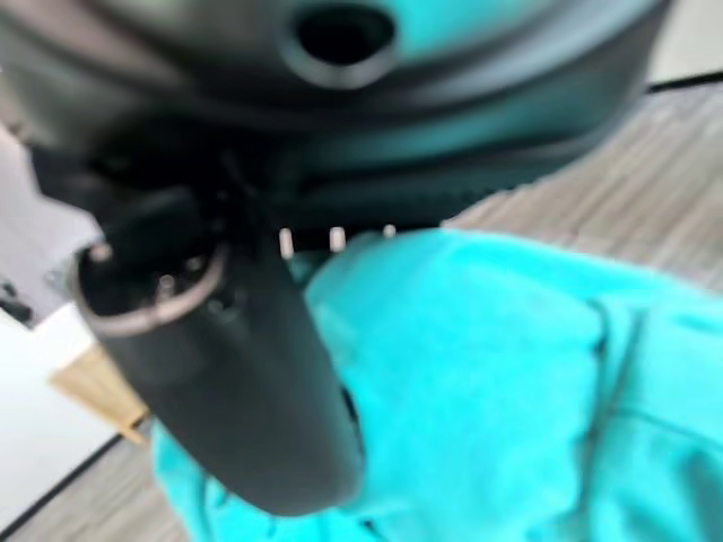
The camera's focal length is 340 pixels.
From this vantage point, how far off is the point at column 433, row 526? 9.6 cm
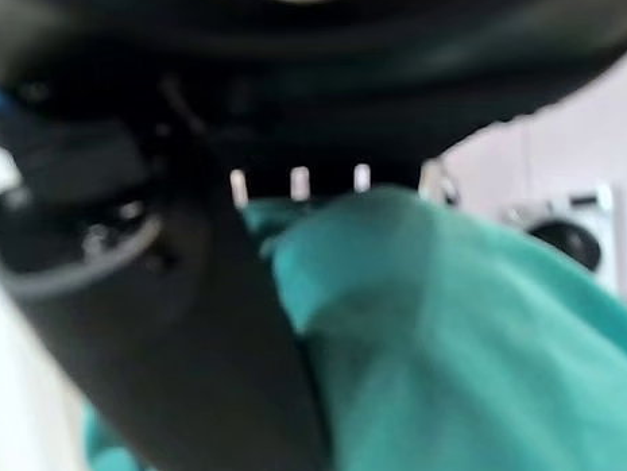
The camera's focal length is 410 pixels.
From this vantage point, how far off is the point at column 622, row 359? 9.0 cm
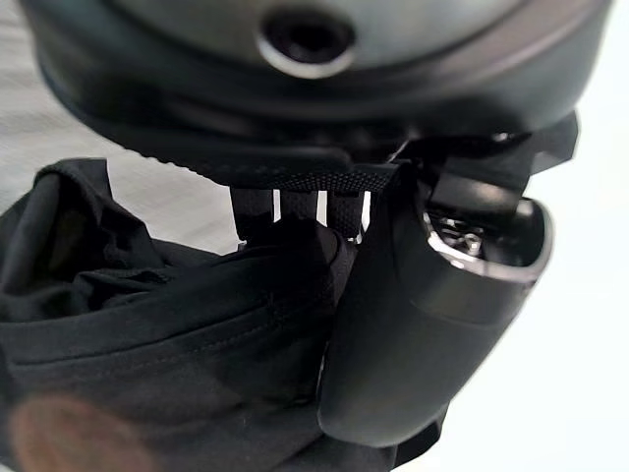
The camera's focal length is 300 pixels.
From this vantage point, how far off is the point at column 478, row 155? 6.2 cm
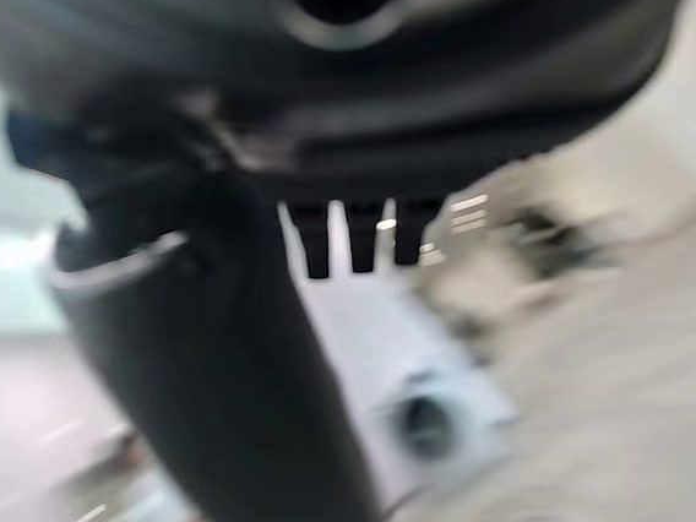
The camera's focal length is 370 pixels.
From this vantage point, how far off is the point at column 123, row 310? 6.6 cm
